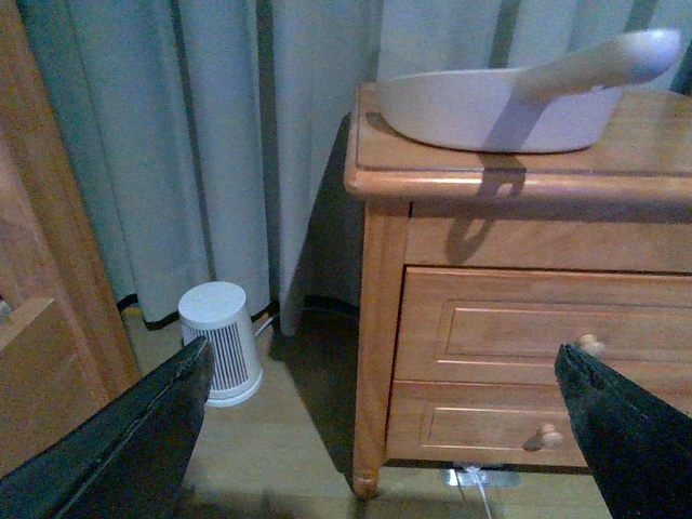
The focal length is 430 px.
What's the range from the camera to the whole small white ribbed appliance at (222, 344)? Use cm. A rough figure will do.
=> 72 cm or so.
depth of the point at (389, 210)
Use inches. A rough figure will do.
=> I'd say 14 in.
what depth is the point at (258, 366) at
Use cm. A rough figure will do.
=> Looks like 82 cm.
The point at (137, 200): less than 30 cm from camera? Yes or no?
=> no
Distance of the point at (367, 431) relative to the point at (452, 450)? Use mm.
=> roughly 117 mm
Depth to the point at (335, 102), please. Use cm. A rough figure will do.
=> The depth is 69 cm.
